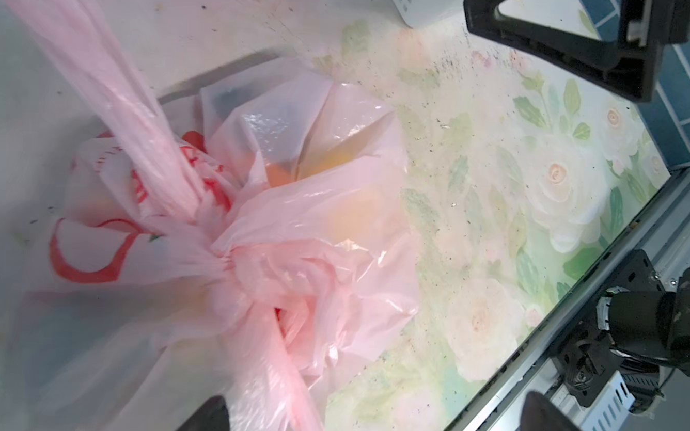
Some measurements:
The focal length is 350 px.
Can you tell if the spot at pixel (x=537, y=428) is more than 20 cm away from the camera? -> no
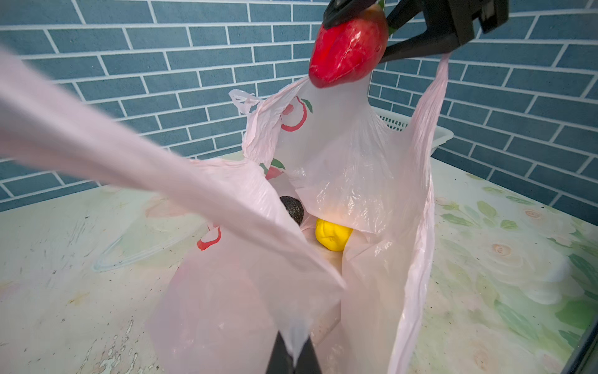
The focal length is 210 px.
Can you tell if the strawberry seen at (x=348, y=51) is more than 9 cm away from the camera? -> yes
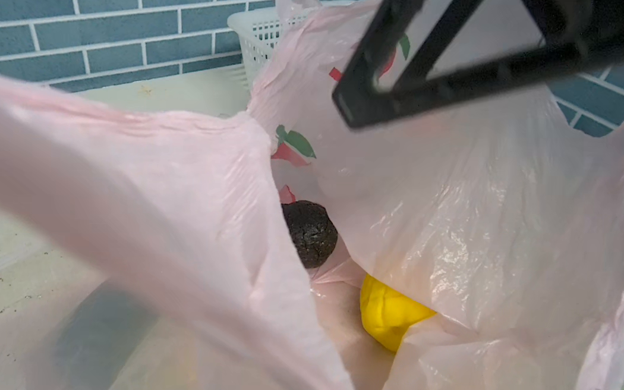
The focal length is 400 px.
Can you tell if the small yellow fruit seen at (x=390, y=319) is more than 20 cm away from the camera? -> yes
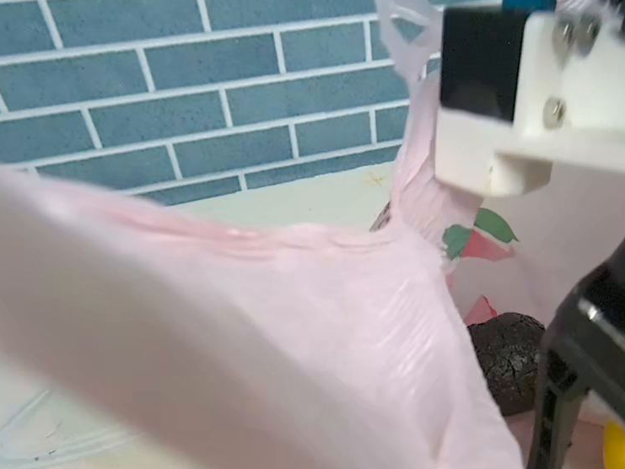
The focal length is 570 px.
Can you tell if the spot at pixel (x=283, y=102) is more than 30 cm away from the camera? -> yes
